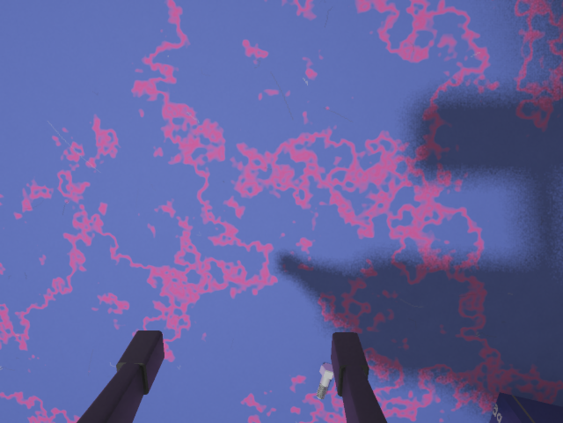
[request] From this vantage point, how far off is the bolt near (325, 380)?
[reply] Judging by eye, the bolt near (325, 380) is 24.0 cm from the camera.
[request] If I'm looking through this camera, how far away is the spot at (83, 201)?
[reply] From the lens, the spot at (83, 201) is about 24.6 cm away.
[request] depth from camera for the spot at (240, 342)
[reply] The camera's distance to the spot at (240, 342) comes out to 25.0 cm.
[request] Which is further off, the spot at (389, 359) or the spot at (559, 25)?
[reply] In this photo, of the spot at (389, 359) and the spot at (559, 25), the more distant one is the spot at (389, 359).
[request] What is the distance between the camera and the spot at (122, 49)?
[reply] Along the camera's viewing axis, the spot at (122, 49) is 22.6 cm out.
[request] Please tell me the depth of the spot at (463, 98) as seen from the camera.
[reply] The camera sees the spot at (463, 98) at a depth of 20.9 cm.
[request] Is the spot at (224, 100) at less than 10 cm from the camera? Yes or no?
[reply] No.
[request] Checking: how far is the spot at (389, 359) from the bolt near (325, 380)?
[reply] The Euclidean distance from the spot at (389, 359) to the bolt near (325, 380) measures 4.4 cm.
